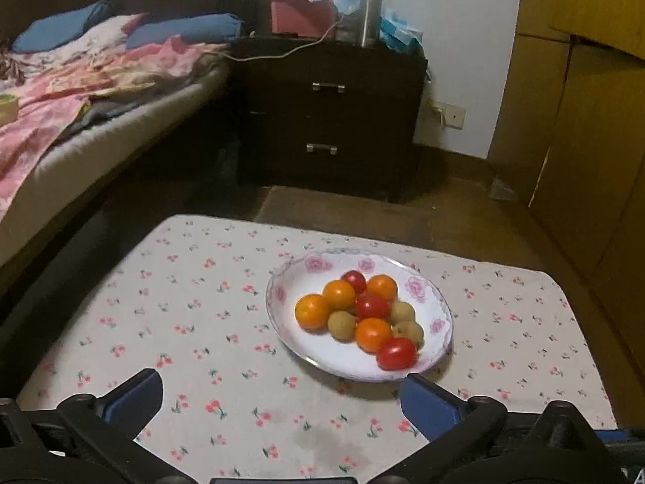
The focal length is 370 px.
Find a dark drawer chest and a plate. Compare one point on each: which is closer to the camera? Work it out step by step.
Dark drawer chest: pixel (330, 114), depth ≈ 100.9 cm
Plate: pixel (300, 277), depth ≈ 39.8 cm
Compare the depths: 39.8 < 100.9
Answer: plate
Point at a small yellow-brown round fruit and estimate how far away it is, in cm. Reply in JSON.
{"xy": [410, 331], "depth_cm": 32.8}
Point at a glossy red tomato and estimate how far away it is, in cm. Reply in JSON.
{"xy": [397, 353], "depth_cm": 30.7}
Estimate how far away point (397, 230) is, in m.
0.56
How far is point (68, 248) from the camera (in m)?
0.36
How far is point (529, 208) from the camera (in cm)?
104.5
